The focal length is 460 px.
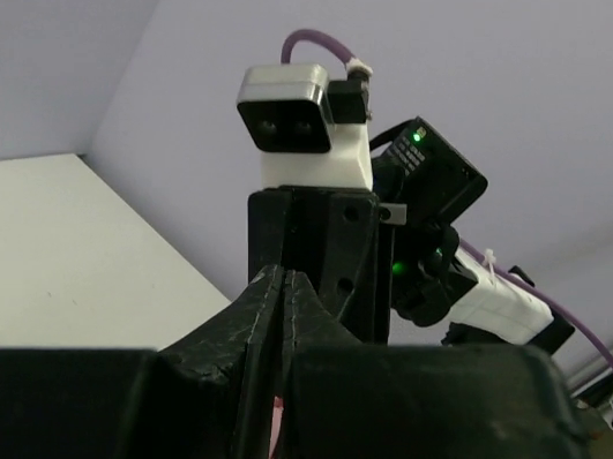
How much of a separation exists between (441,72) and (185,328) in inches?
23.65

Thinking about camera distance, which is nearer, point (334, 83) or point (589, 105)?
point (334, 83)

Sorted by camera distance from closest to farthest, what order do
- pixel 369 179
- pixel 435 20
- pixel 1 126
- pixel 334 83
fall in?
pixel 334 83 < pixel 369 179 < pixel 435 20 < pixel 1 126

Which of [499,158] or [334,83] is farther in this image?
[499,158]

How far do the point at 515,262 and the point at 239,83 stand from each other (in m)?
0.58

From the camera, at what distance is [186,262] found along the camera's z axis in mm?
925

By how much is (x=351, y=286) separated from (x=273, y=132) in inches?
3.29

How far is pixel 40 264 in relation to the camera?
0.70 meters

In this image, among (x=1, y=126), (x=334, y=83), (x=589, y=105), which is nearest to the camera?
(x=334, y=83)

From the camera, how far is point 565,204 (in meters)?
0.69

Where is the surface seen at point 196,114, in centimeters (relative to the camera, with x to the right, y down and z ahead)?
(-21.7, -22.7, 89.0)

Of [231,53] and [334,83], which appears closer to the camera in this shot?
[334,83]

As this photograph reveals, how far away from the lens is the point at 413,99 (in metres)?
0.74

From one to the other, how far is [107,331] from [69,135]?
1.519 ft

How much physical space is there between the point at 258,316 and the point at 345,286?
0.365 feet

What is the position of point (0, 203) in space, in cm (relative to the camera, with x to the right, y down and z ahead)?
(-50.9, -4.3, 73.9)

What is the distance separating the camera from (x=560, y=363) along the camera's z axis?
2.497ft

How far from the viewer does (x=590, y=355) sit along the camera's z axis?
29.18 inches

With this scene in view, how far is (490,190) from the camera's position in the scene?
0.72m

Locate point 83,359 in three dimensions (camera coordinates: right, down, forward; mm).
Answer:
(-17, 10, 34)

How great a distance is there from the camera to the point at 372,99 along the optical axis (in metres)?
0.76

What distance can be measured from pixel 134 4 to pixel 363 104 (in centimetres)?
77.8

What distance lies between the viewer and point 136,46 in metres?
0.90
